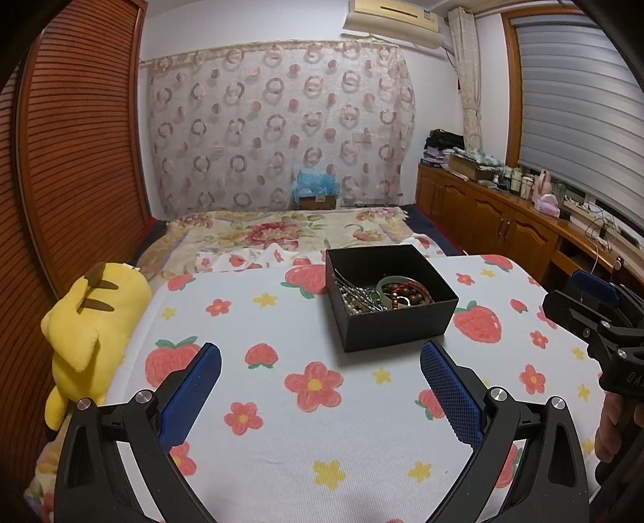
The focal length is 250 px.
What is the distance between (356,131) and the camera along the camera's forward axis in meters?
1.844

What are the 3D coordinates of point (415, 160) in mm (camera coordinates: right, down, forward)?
(886, -1069, 2051)

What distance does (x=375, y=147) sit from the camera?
1.918 m

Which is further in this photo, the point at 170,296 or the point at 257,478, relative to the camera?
the point at 170,296

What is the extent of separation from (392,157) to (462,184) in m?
0.702

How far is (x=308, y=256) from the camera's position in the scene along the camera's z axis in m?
0.922

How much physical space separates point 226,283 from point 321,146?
74.57 inches

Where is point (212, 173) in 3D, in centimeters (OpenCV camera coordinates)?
(-92.7, -84.8, 183.0)

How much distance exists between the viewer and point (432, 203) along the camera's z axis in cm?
201.2

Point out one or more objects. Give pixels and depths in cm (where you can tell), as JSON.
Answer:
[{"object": "strawberry-and-flower cloth", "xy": [282, 401], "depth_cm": 20.5}, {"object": "pale green bangle", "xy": [397, 280]}]

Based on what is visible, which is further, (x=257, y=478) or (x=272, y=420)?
(x=272, y=420)

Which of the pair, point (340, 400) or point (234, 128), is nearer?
point (340, 400)

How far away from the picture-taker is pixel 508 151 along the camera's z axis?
1.350 metres

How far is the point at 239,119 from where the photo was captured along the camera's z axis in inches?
64.46

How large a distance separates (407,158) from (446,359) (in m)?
2.359

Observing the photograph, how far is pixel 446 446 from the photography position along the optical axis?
15.6 cm

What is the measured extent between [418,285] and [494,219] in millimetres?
1420

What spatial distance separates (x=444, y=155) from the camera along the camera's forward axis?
5.775 ft
